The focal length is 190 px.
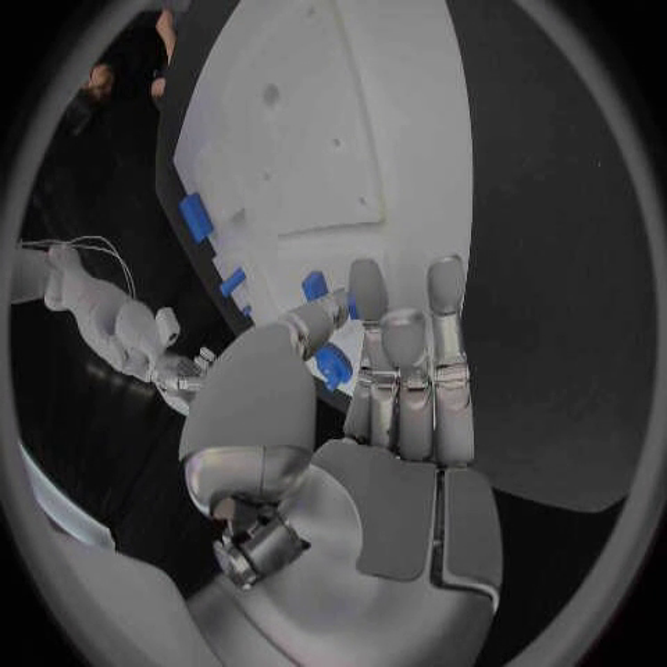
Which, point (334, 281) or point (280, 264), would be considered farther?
point (280, 264)

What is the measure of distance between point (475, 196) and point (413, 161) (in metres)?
0.035

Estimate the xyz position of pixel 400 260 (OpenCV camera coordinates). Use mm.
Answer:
(43, -39, 117)

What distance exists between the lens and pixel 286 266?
0.607 feet

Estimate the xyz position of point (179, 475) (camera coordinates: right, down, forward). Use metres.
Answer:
(-0.911, 0.660, 0.766)

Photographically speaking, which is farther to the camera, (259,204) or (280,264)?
(280,264)

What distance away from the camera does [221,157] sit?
0.133 metres

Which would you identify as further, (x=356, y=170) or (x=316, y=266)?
(x=316, y=266)

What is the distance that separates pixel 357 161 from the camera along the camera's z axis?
0.278ft

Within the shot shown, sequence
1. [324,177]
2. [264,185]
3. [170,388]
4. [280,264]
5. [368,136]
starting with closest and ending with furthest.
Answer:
[368,136] < [324,177] < [264,185] < [280,264] < [170,388]

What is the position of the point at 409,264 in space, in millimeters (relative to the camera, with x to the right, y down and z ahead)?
(48, -37, 115)

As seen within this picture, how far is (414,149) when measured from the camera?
0.238ft

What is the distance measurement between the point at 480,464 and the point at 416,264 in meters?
0.285

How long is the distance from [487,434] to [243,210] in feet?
1.126

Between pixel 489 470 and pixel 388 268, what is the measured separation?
11.87 inches

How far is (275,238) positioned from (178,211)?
0.398 m

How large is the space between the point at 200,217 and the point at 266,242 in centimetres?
14.0

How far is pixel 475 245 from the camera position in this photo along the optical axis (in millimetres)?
85

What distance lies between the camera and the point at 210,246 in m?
0.320

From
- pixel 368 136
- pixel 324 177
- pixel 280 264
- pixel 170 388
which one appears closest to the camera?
pixel 368 136

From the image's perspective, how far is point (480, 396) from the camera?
14.6 centimetres

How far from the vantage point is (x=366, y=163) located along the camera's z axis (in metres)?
0.083

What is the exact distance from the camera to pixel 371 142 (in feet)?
0.259
